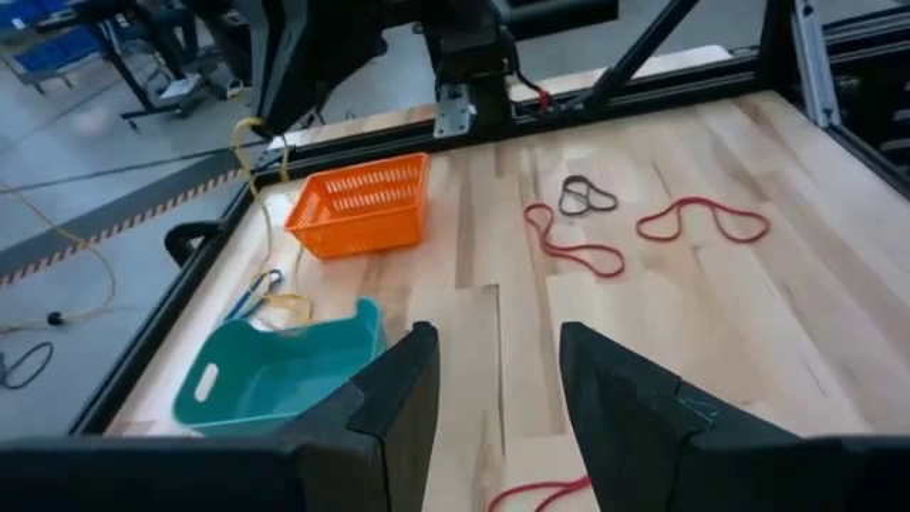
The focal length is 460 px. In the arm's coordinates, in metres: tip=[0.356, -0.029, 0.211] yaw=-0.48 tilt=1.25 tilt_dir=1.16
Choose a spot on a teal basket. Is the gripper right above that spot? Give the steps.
Teal basket: pixel (276, 370)
Going straight down, the gripper lands: below the image
Error right in the image: about -0.221 m
Error up in the image: about 0.187 m
Image right, in the arm's axes = (cos(yaw), sin(yaw)) = (cos(-0.48), sin(-0.48)) = (0.887, -0.462)
Image up, in the arm's axes = (-sin(yaw), cos(yaw)) = (0.462, 0.887)
Move = error right * image right + error up * image up = -0.221 * (0.887, -0.462) + 0.187 * (0.462, 0.887) = (-0.110, 0.268) m
Target = tip + move = (0.356, -0.029) + (-0.110, 0.268) = (0.246, 0.239) m
Distance to move = sqrt((-0.110)^2 + 0.268^2) = 0.290 m
Lined up (within 0.02 m)? 0.290 >= 0.02, so no
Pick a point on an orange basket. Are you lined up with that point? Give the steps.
Orange basket: pixel (384, 225)
Going straight down, the gripper lands: below the image
Error right in the image: about -0.126 m
Error up in the image: about 0.328 m
Image right, in the arm's axes = (cos(yaw), sin(yaw)) = (cos(-0.48), sin(-0.48)) = (0.887, -0.462)
Image up, in the arm's axes = (-sin(yaw), cos(yaw)) = (0.462, 0.887)
Move = error right * image right + error up * image up = -0.126 * (0.887, -0.462) + 0.328 * (0.462, 0.887) = (0.040, 0.349) m
Target = tip + move = (0.356, -0.029) + (0.040, 0.349) = (0.396, 0.320) m
Distance to move = sqrt(0.040^2 + 0.349^2) = 0.351 m
Lined up (within 0.02 m)? 0.351 >= 0.02, so no
